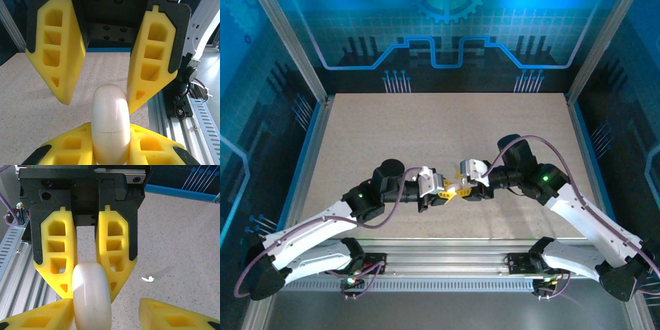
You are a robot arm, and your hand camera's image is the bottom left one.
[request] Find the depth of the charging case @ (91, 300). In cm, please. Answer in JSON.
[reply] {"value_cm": 7.9}
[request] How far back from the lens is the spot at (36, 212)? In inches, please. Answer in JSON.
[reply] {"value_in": 3.8}
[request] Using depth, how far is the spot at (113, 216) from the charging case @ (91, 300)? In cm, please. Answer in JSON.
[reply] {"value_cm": 5.4}
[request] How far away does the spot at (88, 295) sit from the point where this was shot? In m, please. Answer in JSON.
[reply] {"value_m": 0.080}
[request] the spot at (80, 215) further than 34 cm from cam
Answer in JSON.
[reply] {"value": false}
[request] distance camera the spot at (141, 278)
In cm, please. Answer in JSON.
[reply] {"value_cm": 42.1}
